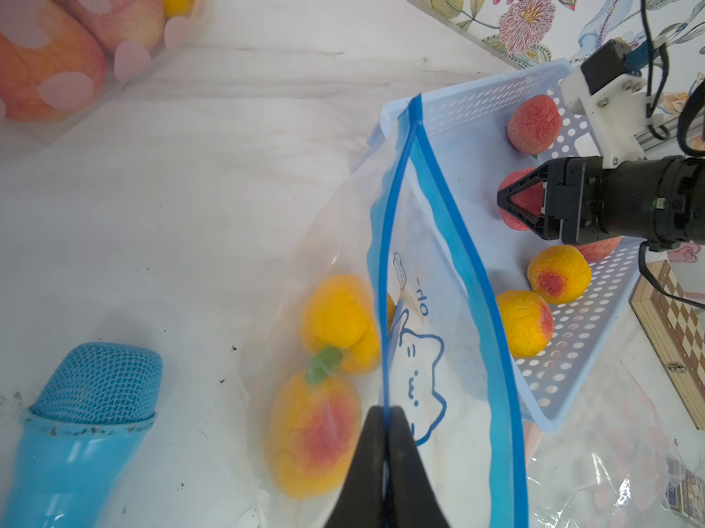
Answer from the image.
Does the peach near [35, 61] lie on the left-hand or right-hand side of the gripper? Left
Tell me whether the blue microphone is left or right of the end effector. Left
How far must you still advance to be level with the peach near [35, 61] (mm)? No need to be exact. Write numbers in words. One hundred six millimetres
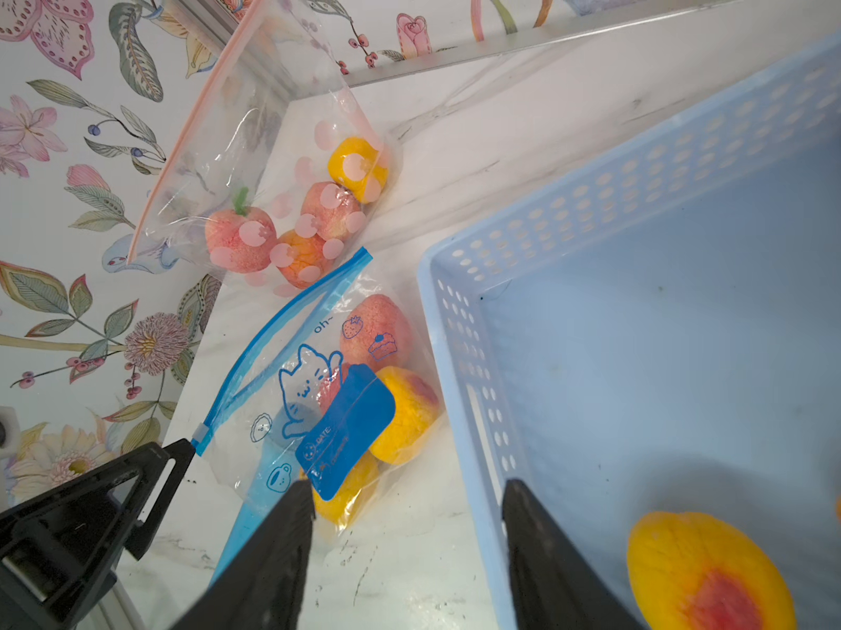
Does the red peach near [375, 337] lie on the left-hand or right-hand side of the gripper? Left
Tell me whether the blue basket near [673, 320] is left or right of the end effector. Right
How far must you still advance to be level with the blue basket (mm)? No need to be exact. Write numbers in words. One hundred forty-five millimetres
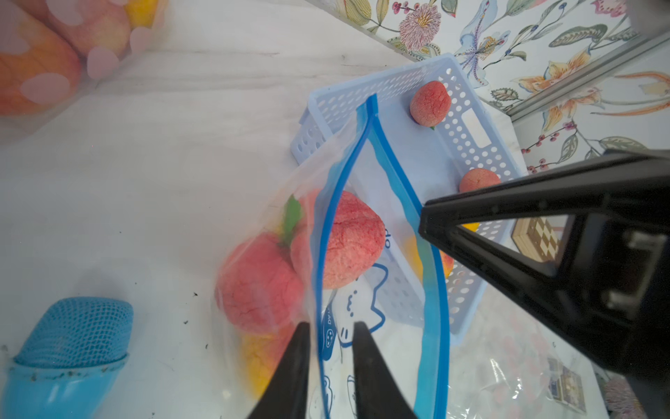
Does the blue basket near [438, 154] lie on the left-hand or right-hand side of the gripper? Right
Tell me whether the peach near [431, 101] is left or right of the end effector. Right
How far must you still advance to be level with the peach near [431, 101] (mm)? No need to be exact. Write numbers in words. Three hundred forty-one millimetres
